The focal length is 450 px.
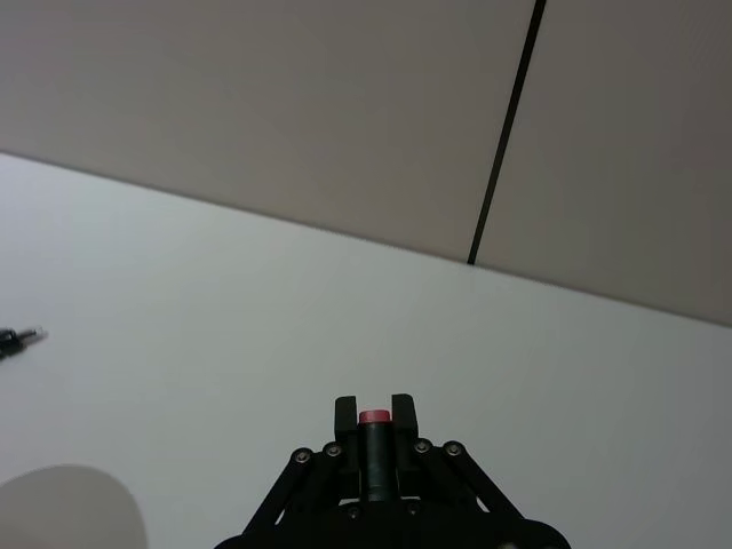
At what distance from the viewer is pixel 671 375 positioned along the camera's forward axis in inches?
10.50

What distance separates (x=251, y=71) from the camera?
9.84 inches

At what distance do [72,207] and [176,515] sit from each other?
0.802ft

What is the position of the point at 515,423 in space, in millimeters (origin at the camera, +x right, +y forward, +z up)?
(87, 255, -85)

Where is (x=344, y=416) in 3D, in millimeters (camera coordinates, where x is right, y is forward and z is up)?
(-6, 156, -49)

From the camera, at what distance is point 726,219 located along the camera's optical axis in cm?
22.1

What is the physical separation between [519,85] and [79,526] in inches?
12.01

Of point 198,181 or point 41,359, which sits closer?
point 41,359

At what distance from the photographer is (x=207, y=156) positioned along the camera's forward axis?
0.313 m

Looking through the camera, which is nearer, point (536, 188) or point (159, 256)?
point (536, 188)

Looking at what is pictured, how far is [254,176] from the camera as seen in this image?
0.313m

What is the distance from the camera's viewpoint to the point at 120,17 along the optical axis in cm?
25.1

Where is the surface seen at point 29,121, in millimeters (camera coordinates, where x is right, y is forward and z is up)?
(-258, 346, 119)

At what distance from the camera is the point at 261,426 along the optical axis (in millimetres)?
256

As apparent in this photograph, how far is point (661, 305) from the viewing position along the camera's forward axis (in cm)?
27.9

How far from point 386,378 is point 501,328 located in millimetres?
81

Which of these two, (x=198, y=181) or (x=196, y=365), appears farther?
(x=198, y=181)

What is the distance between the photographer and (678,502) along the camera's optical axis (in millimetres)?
230

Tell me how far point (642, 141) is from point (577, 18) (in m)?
0.066

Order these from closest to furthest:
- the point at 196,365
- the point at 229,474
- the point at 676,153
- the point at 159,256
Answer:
the point at 676,153
the point at 229,474
the point at 196,365
the point at 159,256

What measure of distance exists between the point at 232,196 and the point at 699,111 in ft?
0.924

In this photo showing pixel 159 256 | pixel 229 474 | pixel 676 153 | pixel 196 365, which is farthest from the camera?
pixel 159 256

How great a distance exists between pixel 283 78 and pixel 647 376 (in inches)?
10.77
